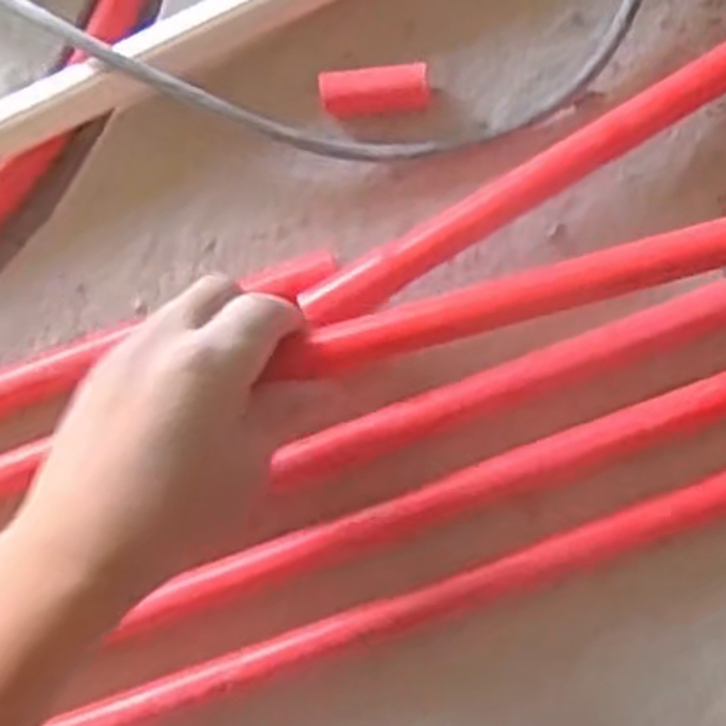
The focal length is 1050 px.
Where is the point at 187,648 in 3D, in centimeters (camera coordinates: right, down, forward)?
(-8.2, 13.4, 50.9)

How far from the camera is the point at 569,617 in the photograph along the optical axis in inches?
20.24

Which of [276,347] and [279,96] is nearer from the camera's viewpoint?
[276,347]

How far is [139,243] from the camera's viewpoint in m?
0.540

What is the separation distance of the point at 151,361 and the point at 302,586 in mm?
162

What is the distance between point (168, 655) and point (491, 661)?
0.507 feet

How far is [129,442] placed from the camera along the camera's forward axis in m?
0.394

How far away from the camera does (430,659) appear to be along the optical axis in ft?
1.712

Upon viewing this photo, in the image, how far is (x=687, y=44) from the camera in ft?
1.634

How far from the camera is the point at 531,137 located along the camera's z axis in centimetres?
50.7

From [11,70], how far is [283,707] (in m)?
0.347

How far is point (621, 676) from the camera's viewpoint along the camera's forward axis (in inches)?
20.14

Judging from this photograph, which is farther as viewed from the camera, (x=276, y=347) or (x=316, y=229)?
(x=316, y=229)

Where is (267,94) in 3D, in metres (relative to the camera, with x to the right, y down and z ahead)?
(-0.046, -0.132, 0.516)

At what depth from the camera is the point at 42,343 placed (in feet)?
1.801

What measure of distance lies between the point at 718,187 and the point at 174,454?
0.935 ft

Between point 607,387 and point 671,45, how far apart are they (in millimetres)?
170

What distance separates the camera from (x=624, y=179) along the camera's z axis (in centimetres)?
50.1

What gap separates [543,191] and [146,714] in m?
0.310

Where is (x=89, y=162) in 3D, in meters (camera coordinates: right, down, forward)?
(-0.139, -0.103, 0.547)
